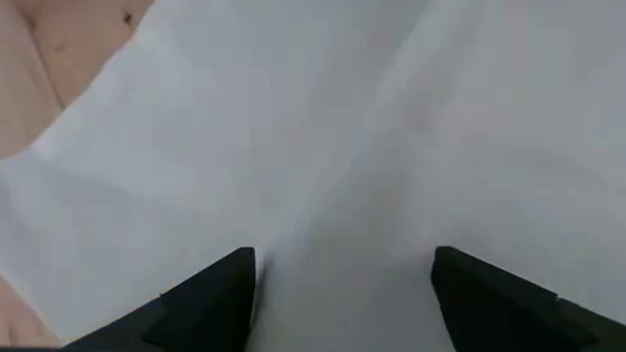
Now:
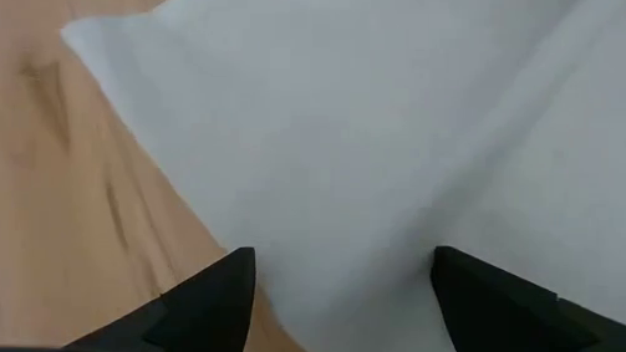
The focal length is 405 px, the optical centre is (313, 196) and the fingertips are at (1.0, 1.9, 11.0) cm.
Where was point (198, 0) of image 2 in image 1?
[70, 128]
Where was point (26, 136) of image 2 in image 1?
out of view
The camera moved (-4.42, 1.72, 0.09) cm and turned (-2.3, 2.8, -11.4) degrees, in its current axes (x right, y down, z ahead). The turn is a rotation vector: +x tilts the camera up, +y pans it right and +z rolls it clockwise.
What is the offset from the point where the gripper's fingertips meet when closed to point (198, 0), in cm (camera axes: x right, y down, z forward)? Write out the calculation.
In image 1: (70, 128)
Lens distortion: small
Corrected for the turn = (70, 128) rotated by (2.3, -2.8, 11.4) degrees = (61, 58)
Parallax in x = 61 - 198 = -137 px
Pixels from centre = 61 - 313 = -252 px
Depth = (focal length * move right - pixels from centre * move ahead) / parallax = (405 * (-4.42) - (-252) * 0.09) / (-137) = (-1790.1 - (-22.68)) / (-137) = -1767.42 / (-137) = 12.9 cm
Right of the camera = (x - centre x) * depth / focal length = (198 - 313) * 12.9 / 405 = -3.7 cm
Down from the camera = (y - centre y) * depth / focal length = (0 - 196) * 12.9 / 405 = -6.2 cm
From the fingertips = (right, down, depth) - fingertips = (-3.7, -6.2, 12.9) - (1.0, 1.9, 11.0) = (-4.7, -8.1, 1.9) cm
Between the fingers? no
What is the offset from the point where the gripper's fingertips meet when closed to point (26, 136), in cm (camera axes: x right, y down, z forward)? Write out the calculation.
In image 1: out of view, so can't triangulate
Depth by eye ≈ 12.4 cm
Right of the camera = (x - centre x) * depth / focal length = (26 - 313) * 12.4 / 405 = -8.8 cm
Down from the camera = (y - centre y) * depth / focal length = (136 - 196) * 12.4 / 405 = -1.8 cm
From the fingertips = (right, down, depth) - fingertips = (-8.8, -1.8, 12.4) - (1.0, 1.9, 11.0) = (-9.8, -3.7, 1.4) cm
Between the fingers? no
